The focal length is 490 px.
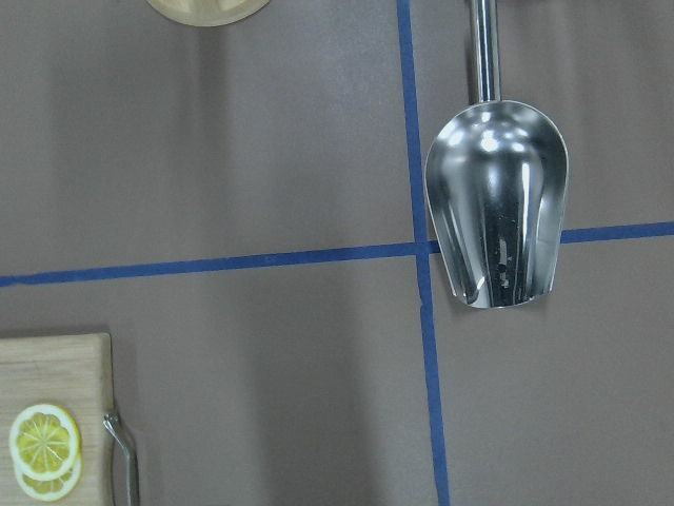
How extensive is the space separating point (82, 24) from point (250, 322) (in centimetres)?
30.0

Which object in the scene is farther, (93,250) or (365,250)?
(93,250)

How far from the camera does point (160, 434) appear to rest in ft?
1.300

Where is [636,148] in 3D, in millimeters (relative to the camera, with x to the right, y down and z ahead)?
(222, -77, 362)

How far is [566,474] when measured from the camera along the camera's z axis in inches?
14.02

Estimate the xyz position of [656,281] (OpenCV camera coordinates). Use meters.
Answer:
(0.233, 0.022, 0.355)

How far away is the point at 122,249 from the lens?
16.12 inches

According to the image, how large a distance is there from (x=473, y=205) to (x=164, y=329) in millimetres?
263

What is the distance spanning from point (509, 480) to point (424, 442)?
6.6cm

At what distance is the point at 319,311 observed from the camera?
38.6 centimetres

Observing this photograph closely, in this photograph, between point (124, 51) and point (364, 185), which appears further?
point (124, 51)

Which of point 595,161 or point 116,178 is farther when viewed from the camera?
point 116,178

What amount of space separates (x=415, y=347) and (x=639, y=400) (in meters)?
0.165

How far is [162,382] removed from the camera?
399mm

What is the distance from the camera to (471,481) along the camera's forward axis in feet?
1.195

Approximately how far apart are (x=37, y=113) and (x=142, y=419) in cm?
28.0

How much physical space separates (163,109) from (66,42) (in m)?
0.112

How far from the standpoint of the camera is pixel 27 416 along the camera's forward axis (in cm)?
38.7

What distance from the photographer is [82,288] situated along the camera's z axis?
41.2 cm

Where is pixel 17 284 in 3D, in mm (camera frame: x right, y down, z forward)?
(-277, 28, 420)

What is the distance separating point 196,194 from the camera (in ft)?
1.325
